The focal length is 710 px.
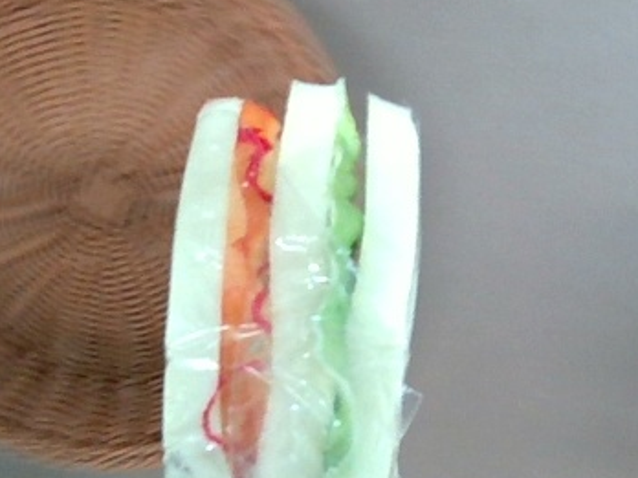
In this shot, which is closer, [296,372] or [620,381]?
[296,372]

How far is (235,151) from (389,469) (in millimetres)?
64

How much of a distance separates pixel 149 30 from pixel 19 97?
86mm

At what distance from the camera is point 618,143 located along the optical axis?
38.5 cm

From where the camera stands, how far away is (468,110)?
0.39 meters

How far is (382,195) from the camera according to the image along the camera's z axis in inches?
5.28

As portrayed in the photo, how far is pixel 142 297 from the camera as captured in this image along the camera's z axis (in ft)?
1.41

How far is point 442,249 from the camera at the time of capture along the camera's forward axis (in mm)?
411

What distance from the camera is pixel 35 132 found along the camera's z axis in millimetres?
420

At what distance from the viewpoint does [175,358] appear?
115mm

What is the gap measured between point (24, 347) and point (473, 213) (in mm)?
280

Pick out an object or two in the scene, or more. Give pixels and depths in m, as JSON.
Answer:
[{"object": "empty basket", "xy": [26, 174], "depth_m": 0.425}, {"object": "sandwich", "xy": [294, 374], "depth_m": 0.114}]

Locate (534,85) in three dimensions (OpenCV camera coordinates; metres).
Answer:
(0.119, -0.085, 0.386)

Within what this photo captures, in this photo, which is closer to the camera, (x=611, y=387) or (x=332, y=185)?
(x=332, y=185)

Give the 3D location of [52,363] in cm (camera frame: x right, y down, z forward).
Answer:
(-15.9, 7.5, 44.3)

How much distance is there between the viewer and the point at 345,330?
0.391 feet

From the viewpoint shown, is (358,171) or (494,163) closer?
(358,171)

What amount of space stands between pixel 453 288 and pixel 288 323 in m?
0.31
